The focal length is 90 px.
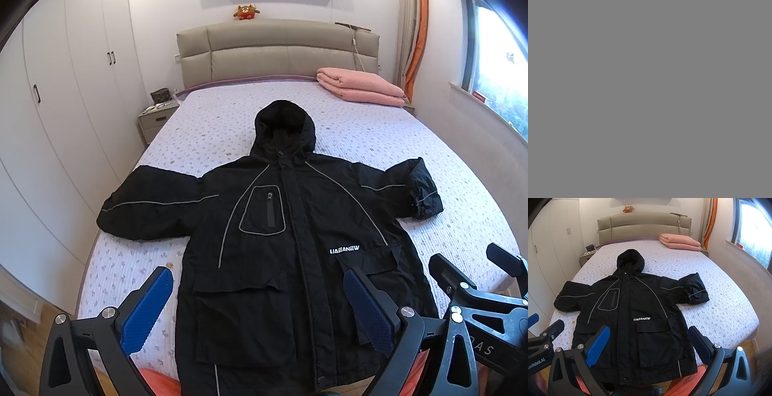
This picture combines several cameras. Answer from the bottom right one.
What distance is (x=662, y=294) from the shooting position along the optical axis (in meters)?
0.513

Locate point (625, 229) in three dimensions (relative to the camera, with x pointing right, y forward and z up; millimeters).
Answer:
(-452, 1355, 1307)

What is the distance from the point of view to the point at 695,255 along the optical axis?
1105 mm

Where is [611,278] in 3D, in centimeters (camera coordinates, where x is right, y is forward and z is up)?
(-27.2, 60.4, 14.6)

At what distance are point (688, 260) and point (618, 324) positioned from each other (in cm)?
94.2

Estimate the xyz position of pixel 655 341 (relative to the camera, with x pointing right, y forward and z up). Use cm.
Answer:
(2.2, 34.3, -16.7)

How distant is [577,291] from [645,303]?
0.453 m

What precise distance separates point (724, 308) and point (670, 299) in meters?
0.390

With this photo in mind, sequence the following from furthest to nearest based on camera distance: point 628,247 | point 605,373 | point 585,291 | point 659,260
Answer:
point 628,247 > point 659,260 > point 585,291 > point 605,373

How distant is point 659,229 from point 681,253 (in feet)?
2.657

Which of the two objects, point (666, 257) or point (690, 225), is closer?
point (666, 257)

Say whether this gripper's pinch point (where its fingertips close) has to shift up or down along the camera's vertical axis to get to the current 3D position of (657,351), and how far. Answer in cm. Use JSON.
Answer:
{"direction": "down", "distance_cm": 16.4}

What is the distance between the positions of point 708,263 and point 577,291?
1366 mm

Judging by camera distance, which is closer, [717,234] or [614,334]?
[614,334]

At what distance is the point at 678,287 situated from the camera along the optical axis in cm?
52.4

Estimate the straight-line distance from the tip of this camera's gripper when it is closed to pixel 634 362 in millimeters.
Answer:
261

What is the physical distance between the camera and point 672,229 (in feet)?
4.742

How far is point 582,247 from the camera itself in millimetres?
1514

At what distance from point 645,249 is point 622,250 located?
1.056ft

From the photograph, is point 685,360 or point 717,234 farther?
point 717,234

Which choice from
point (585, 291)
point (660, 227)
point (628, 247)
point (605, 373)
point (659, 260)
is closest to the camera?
point (605, 373)

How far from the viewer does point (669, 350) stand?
1.040ft

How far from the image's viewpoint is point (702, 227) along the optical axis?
1433mm

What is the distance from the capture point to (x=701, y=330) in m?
0.388

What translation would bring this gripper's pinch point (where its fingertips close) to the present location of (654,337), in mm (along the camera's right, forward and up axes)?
(17, 225, -117)

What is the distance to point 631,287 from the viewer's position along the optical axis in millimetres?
559

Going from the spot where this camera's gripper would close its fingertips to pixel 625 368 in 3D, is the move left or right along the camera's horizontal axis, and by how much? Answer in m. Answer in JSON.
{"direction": "left", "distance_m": 0.092}
